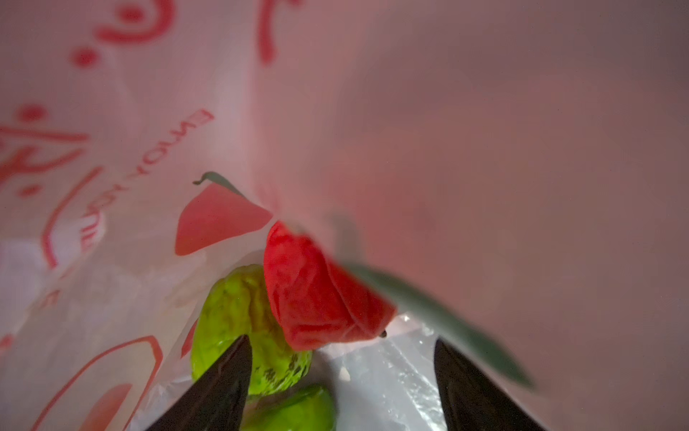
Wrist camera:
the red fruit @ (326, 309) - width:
53 mm
